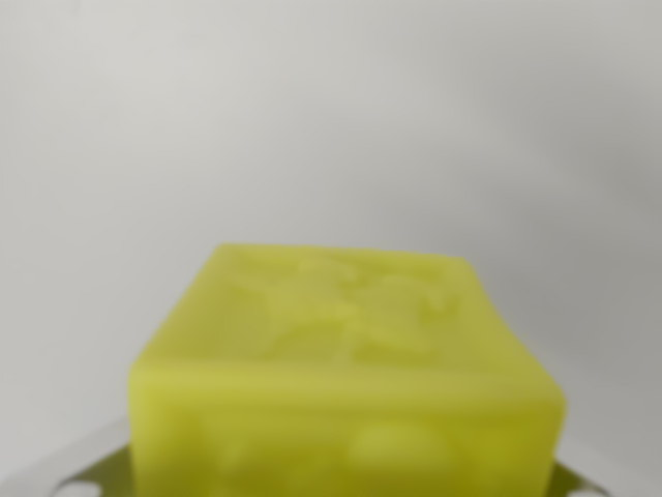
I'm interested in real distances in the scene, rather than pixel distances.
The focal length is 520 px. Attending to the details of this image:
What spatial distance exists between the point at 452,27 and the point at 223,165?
0.172m

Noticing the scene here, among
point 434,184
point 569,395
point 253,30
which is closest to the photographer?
point 253,30

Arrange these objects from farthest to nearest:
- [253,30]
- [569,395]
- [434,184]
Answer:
[569,395] > [434,184] > [253,30]

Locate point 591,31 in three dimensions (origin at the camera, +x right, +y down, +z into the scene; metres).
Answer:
(0.158, -0.137, 0.330)

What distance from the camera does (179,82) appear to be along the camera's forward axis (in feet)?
1.123

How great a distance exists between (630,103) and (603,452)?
0.868 ft

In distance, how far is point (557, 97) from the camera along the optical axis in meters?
0.342

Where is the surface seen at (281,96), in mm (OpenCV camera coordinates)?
(-38, -100, 344)

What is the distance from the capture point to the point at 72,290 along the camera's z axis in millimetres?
384

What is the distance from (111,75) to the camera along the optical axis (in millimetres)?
342

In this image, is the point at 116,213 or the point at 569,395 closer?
the point at 116,213

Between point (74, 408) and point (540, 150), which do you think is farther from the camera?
point (74, 408)

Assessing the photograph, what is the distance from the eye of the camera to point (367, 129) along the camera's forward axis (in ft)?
1.144

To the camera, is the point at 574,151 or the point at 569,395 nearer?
the point at 574,151

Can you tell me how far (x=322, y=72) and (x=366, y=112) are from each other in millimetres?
38

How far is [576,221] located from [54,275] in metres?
0.372

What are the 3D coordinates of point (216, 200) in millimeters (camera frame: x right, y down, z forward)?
(-85, -35, 364)

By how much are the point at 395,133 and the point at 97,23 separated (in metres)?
0.202

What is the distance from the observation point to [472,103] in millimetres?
343

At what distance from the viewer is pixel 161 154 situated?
35.5cm

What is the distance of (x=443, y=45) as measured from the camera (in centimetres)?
33.4

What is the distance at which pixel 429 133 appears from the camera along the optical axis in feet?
1.144

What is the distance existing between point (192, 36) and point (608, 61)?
0.868ft
